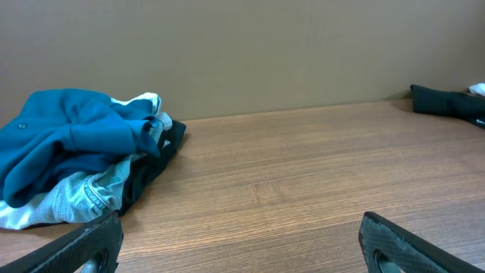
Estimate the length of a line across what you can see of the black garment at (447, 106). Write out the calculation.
Physical size ≈ 5.9 cm
Edges: (445, 115), (451, 91)
Apparent size = sqrt((451 - 445)^2 + (115 - 91)^2) = 25 px
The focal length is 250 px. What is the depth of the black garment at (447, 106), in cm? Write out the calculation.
Depth = focal length * physical size / apparent size = 250 * 5.9 / 25 = 59.0 cm
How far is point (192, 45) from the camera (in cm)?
53.3
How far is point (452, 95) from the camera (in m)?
0.589
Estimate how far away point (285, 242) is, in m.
0.296
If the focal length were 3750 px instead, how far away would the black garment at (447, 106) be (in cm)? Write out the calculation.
Depth = focal length * physical size / apparent size = 3750 * 5.9 / 25 = 885.0 cm
